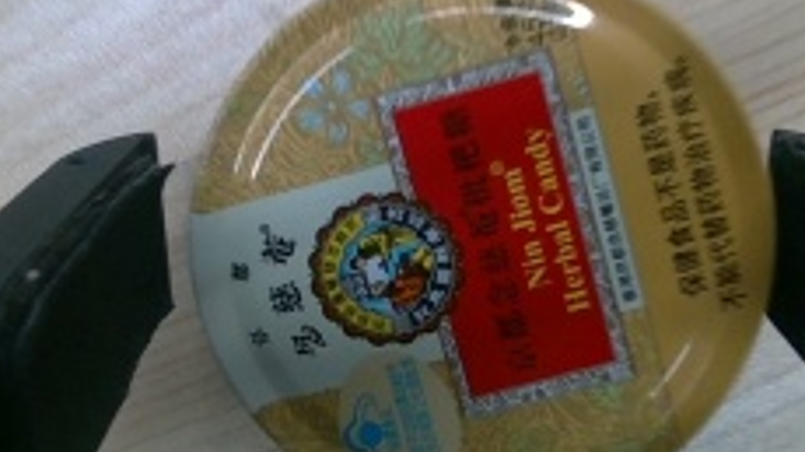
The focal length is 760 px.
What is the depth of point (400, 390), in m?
0.09
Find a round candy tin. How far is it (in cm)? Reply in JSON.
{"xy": [481, 215], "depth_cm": 9.0}
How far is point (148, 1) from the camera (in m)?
0.12
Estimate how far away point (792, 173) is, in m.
0.09
